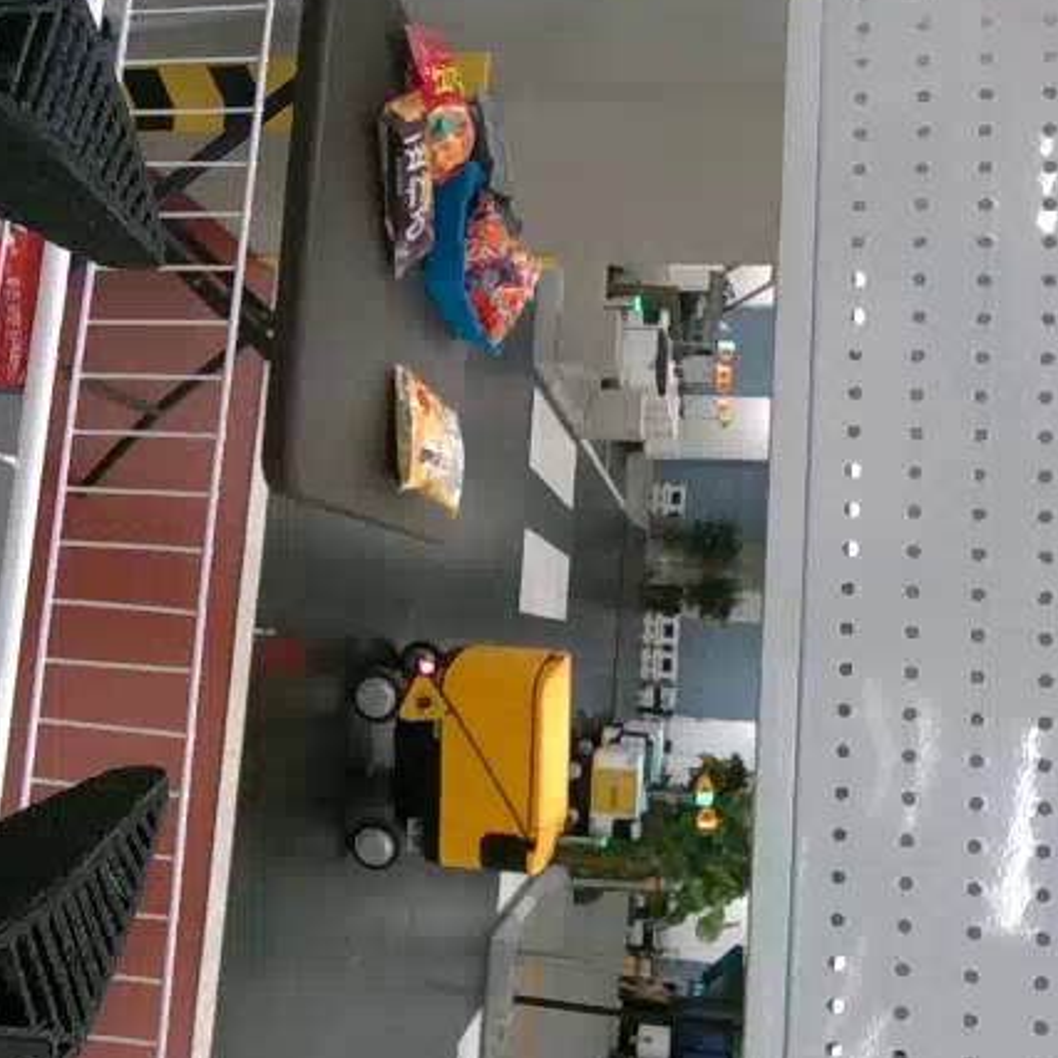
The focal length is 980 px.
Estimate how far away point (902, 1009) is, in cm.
36.1
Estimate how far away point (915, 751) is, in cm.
37.1
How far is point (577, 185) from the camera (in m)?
2.04
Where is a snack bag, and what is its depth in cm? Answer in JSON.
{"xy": [403, 122], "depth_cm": 133.1}
